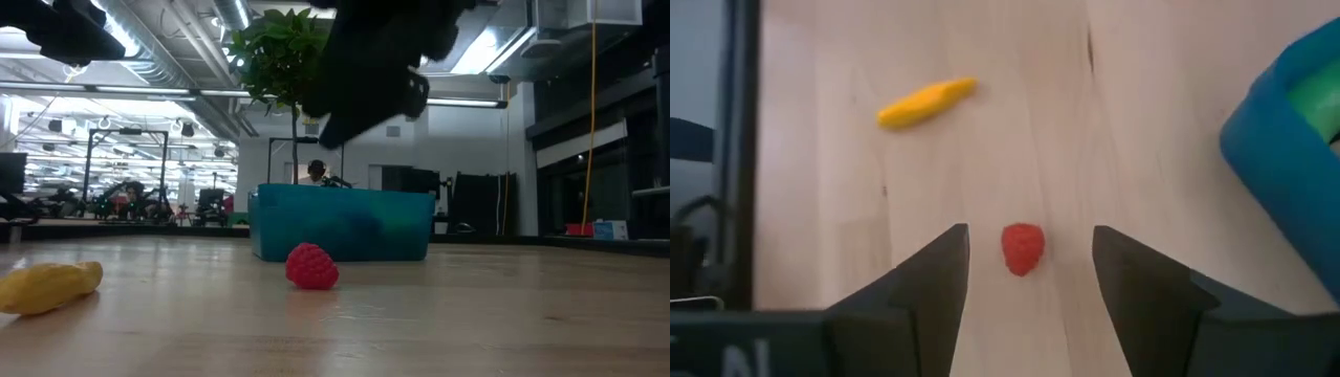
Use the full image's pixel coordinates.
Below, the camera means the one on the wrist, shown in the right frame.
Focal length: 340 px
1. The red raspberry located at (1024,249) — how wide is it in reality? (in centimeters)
2.2 cm.
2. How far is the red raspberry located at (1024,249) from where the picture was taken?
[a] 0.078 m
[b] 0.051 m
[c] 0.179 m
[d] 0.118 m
[c] 0.179 m
